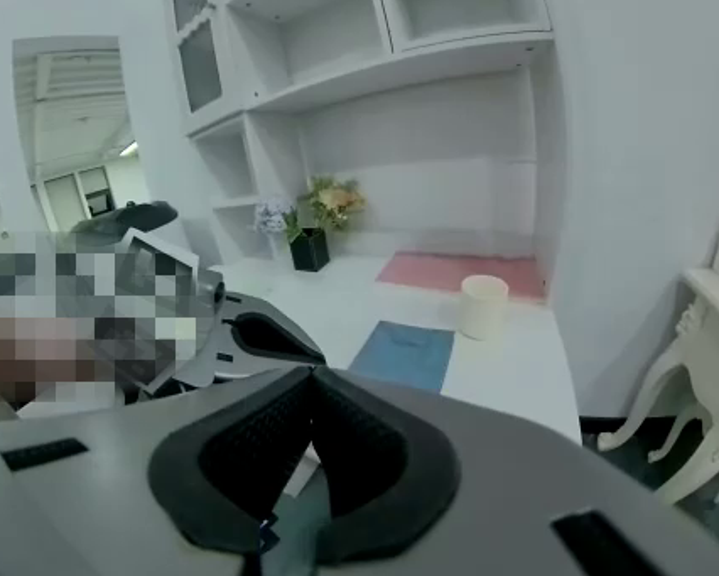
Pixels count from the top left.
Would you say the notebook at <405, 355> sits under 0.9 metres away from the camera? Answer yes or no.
Yes.
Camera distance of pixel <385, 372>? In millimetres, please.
Depth: 409 millimetres.
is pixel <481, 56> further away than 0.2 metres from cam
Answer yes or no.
Yes.
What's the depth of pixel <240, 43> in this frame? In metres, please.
The camera is 0.442 metres from pixel <240, 43>.
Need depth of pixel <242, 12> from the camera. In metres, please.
Roughly 0.407 metres.
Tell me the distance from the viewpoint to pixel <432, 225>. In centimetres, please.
Somewhere near 73.0 centimetres.
